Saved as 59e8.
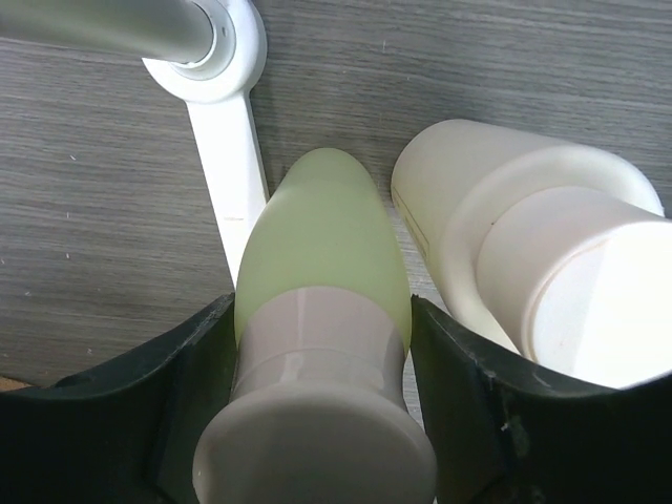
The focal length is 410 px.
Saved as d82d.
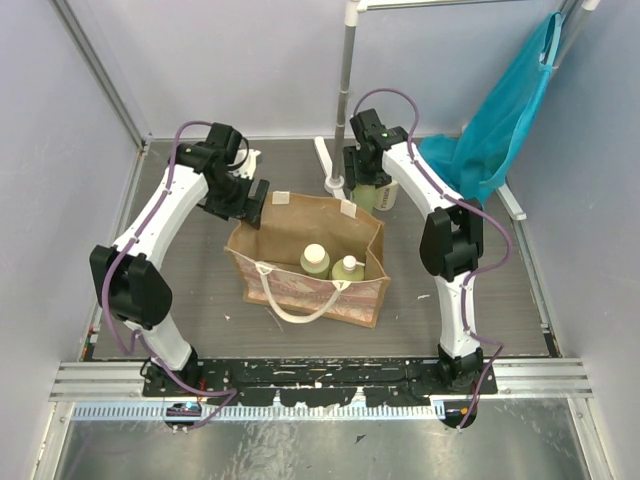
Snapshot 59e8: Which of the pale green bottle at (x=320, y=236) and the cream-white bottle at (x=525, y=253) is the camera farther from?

pale green bottle

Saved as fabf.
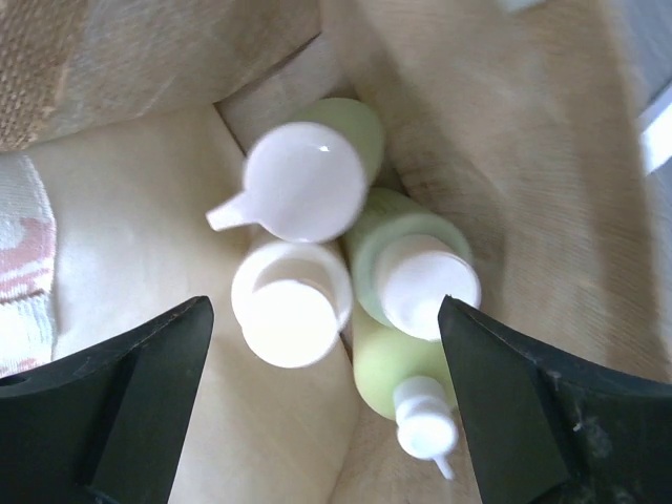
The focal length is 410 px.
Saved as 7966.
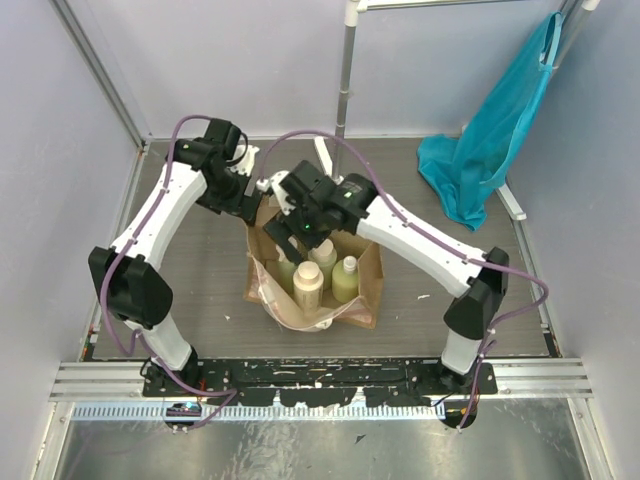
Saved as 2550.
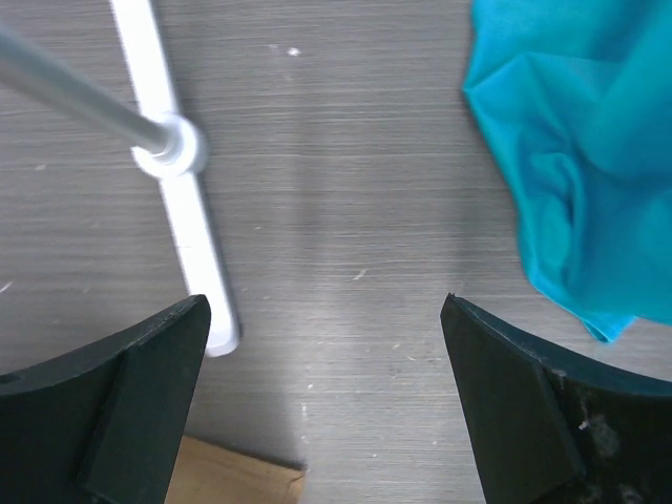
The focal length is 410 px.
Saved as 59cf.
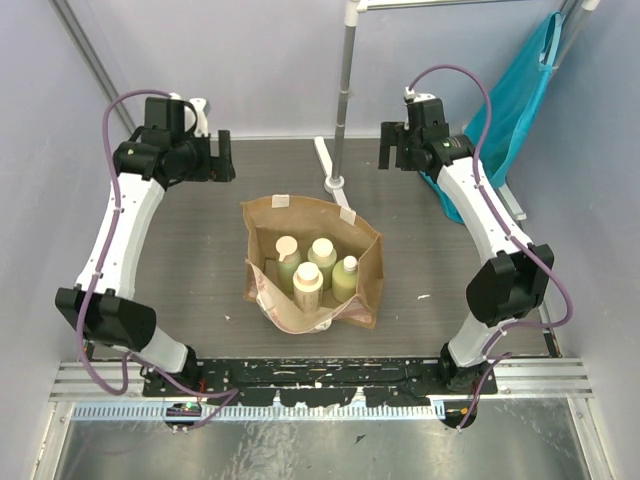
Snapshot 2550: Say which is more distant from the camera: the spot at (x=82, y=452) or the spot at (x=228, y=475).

spot at (x=228, y=475)

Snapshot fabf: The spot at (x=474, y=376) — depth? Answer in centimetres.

11.5

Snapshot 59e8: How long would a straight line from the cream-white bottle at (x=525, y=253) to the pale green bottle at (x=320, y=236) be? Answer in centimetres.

5.7

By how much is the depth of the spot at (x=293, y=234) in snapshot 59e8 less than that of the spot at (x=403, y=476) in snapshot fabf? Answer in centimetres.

12.7

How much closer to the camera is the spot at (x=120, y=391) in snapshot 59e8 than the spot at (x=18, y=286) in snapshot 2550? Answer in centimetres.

32.0

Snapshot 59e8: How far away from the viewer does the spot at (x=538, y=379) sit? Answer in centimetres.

7.5

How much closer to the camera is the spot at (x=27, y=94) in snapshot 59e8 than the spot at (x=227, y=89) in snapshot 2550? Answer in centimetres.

15.0

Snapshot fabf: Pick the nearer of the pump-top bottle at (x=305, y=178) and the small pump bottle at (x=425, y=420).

pump-top bottle

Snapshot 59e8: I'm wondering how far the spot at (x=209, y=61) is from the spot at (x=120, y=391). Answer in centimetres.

15.4

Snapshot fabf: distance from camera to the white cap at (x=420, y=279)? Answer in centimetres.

20.1

